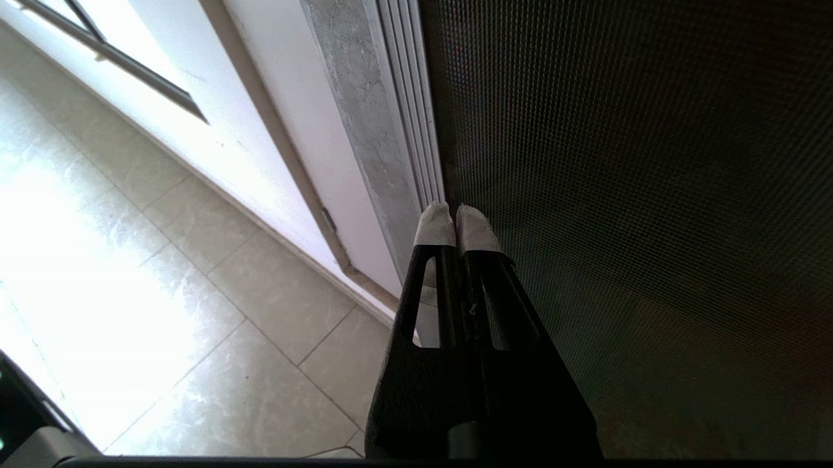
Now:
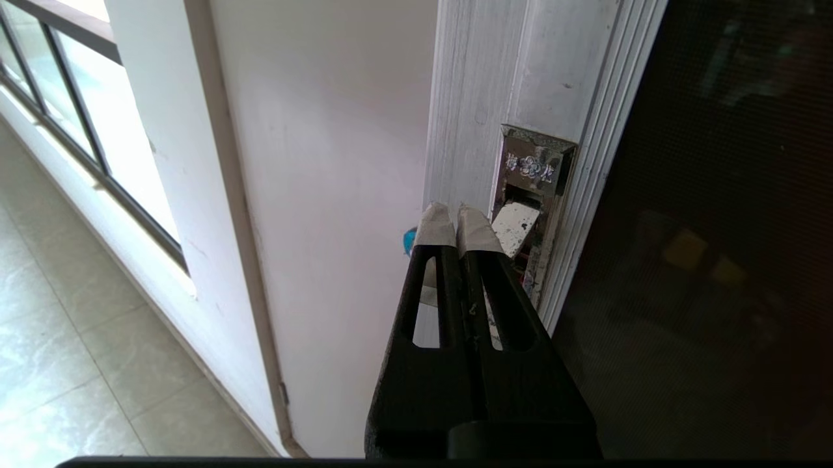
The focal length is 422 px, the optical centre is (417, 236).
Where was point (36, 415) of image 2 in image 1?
[129, 280]
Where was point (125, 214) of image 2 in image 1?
[132, 78]
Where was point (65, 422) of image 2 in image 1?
[154, 283]
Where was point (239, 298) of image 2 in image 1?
[250, 119]
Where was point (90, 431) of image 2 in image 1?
[176, 288]
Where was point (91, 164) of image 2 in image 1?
[83, 35]
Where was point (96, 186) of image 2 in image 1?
[98, 57]
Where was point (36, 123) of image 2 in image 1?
[22, 8]
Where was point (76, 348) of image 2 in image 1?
[142, 223]
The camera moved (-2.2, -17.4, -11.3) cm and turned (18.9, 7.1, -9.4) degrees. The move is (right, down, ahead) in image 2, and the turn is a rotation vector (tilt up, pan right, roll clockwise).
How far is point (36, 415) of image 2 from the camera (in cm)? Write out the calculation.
Match in image 1: (129, 280)
Lens distortion: small
With the camera's turn undone = (129, 280) rotated by (-18.9, -7.1, 9.4) degrees = (0, 380)
Shift in x = 0 − 36 = -36 px
Pixels from centre = 0 − 417 = -417 px
Depth = (focal length × move right − pixels from centre × move ahead) ÷ shift = (422 × (-2.2) − (-417) × (-11.3)) ÷ (-36) = (-928.4 − 4712.1) ÷ (-36) = -5640.5 ÷ (-36) = 156.7 cm
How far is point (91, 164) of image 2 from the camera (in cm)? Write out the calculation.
Match in image 1: (83, 35)
Lens distortion: small
With the camera's turn undone = (83, 35) rotated by (-18.9, -7.1, 9.4) degrees = (64, 122)
Shift in y = 122 − 164 = -42 px
Pixels from centre = 122 − 236 = -114 px
Depth = (focal length × move down − pixels from centre × move ahead) ÷ shift = (422 × (-17.4) − (-114) × (-11.3)) ÷ (-42) = (-7342.8 − 1288.2) ÷ (-42) = -8631 ÷ (-42) = 205.5 cm
